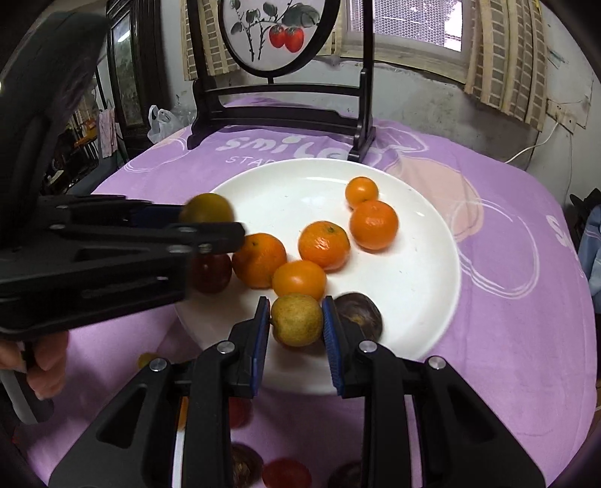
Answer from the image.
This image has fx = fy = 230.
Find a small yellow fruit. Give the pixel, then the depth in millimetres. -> (296, 319), 103 mm
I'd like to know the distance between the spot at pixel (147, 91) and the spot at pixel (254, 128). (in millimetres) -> Roughly 1193 mm
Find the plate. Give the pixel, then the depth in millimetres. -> (424, 262), 190 mm
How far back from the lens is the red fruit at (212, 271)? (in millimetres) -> Roughly 161 mm
